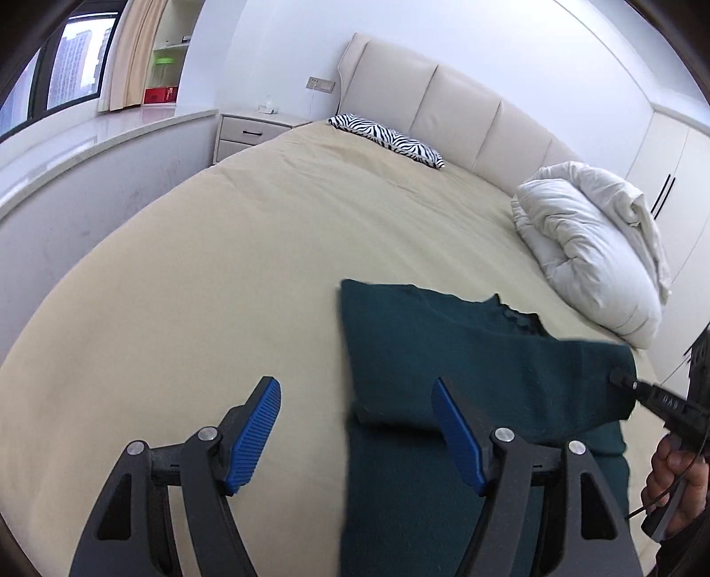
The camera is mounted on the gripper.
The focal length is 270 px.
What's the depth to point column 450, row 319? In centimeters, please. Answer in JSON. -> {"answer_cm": 28.7}
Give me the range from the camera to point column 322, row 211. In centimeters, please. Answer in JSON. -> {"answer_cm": 38.8}
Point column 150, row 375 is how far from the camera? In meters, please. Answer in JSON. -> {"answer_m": 0.143}
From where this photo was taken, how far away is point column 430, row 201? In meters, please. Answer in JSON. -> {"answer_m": 0.634}
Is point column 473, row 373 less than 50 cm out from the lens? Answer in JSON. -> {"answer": true}
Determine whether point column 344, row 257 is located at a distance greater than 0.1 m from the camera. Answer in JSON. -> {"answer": true}
